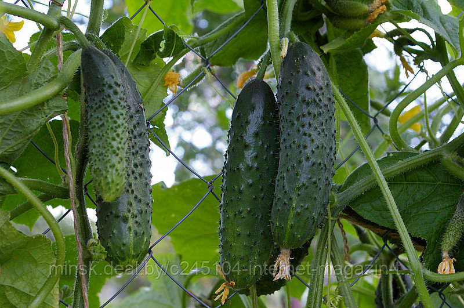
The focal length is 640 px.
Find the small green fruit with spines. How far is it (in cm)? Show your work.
Pixel: (302, 151)
Edge pixels: (288, 278), (309, 47)
Size in the image = sqrt((309 - 288)**2 + (278 - 47)**2) = 232 px
Physical size ~ 12.0 cm
Distance = focal length * physical size / size in the image = 640 * 12.0 / 232 = 33.1 cm
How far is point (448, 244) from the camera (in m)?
0.372
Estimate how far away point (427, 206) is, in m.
0.395
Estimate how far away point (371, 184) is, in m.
0.381
